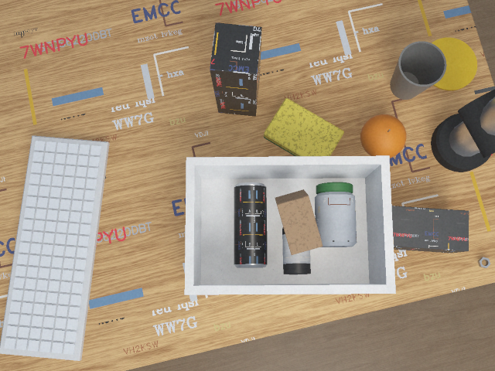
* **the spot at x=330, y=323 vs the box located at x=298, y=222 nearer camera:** box located at x=298, y=222
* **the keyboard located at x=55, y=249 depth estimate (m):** 0.904
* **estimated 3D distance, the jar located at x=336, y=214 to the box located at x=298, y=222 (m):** 0.105
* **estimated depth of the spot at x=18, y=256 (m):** 0.903
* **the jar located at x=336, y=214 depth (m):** 0.860
